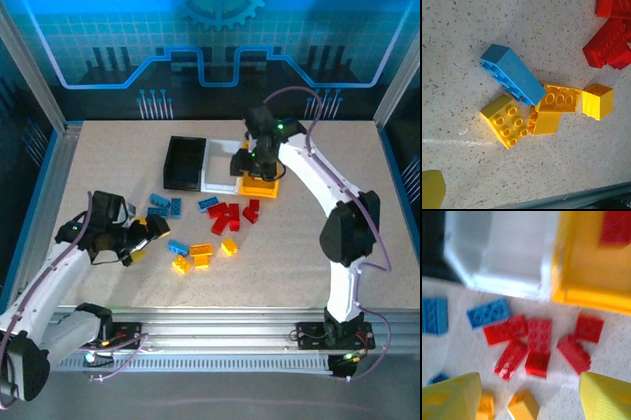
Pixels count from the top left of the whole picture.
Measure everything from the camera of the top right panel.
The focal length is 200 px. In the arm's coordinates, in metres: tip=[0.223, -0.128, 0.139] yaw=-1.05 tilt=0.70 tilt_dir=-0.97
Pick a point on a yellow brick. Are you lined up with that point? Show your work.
Yellow brick: at (506, 120)
Going straight down, the gripper lands at: (453, 101)
Offset right in the image: about 0.041 m
Offset up in the image: about -0.026 m
Image right, in the arm's axes = (cos(yaw), sin(yaw)) = (cos(-1.05), sin(-1.05)) = (0.498, -0.867)
Image up, in the arm's axes = (-sin(yaw), cos(yaw)) = (0.867, 0.498)
Move = offset right * image right + offset up * image up = 0.041 * (0.498, -0.867) + (-0.026) * (0.867, 0.498) = (-0.002, -0.048) m
New position = tip + move = (0.223, -0.128) + (-0.002, -0.048) = (0.221, -0.176) m
Length of the move = sqrt((-0.002)^2 + (-0.048)^2) = 0.048 m
Lined up (within 0.02 m)? 0.048 >= 0.02, so no
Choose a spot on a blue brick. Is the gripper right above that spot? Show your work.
Blue brick: at (513, 75)
Going straight down, the gripper lands at: (453, 101)
Offset right in the image: about 0.044 m
Offset up in the image: about 0.023 m
Image right, in the arm's axes = (cos(yaw), sin(yaw)) = (cos(-1.05), sin(-1.05)) = (0.498, -0.867)
Image up, in the arm's axes = (-sin(yaw), cos(yaw)) = (0.867, 0.498)
Move = offset right * image right + offset up * image up = 0.044 * (0.498, -0.867) + 0.023 * (0.867, 0.498) = (0.042, -0.027) m
New position = tip + move = (0.223, -0.128) + (0.042, -0.027) = (0.265, -0.155) m
Length of the move = sqrt(0.042^2 + (-0.027)^2) = 0.050 m
Lined up (within 0.02 m)? 0.050 >= 0.02, so no
